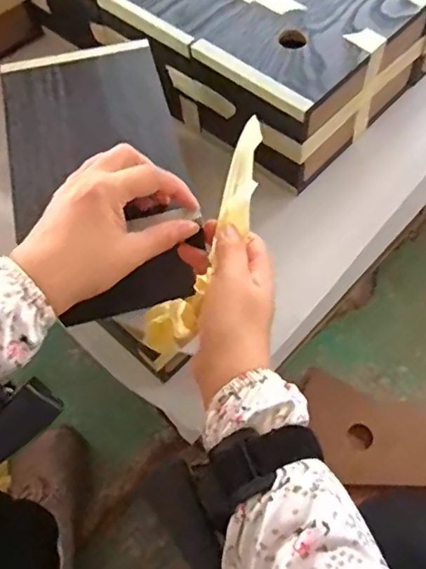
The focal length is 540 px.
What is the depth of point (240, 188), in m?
0.397
